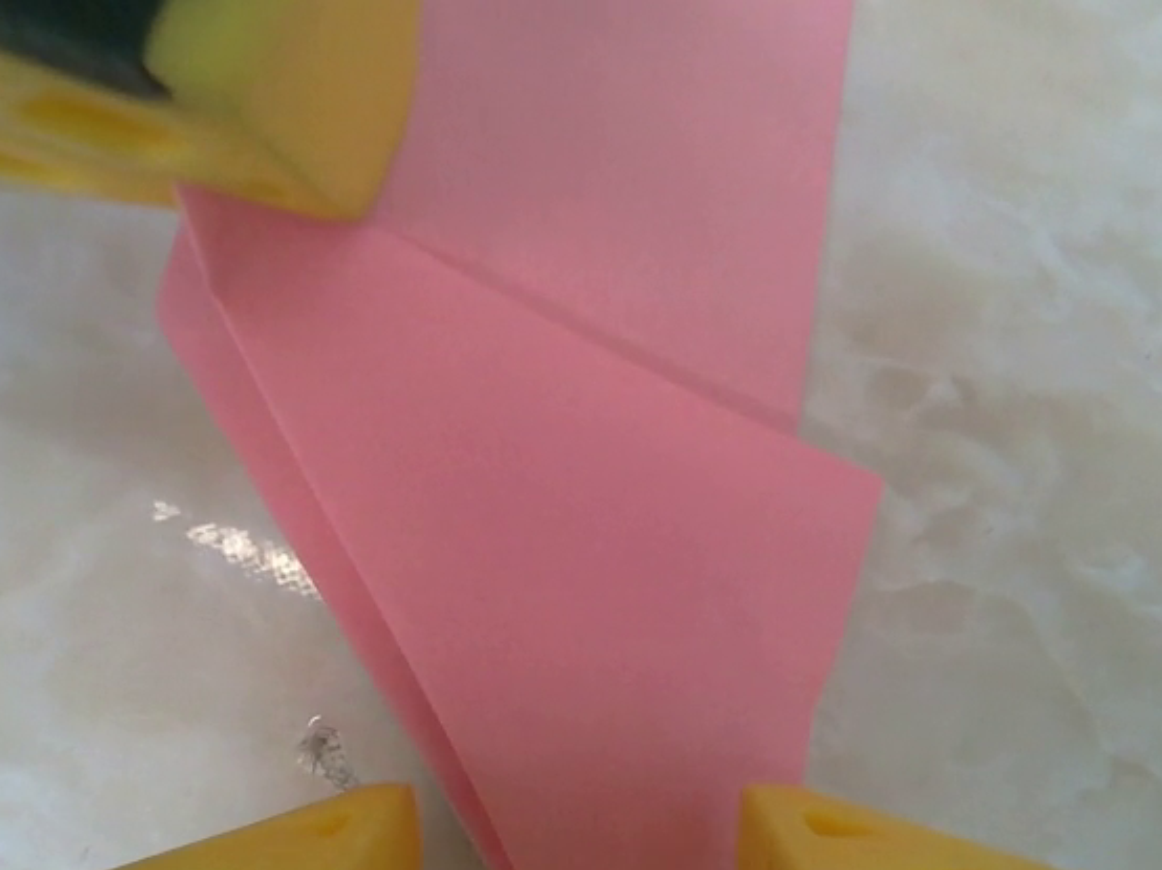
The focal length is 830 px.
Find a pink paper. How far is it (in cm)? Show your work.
Position in the image: (619, 158)
Edge pixels: (398, 161), (822, 215)
Size in the image = sqrt((822 - 398)^2 + (215 - 161)^2) = 427 px
Actual size: about 6.7 cm
Depth = focal length * actual size / size in the image = 830 * 6.7 / 427 = 13.0 cm
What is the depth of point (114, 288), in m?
0.115
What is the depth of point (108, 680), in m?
0.108
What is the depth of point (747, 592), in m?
0.122
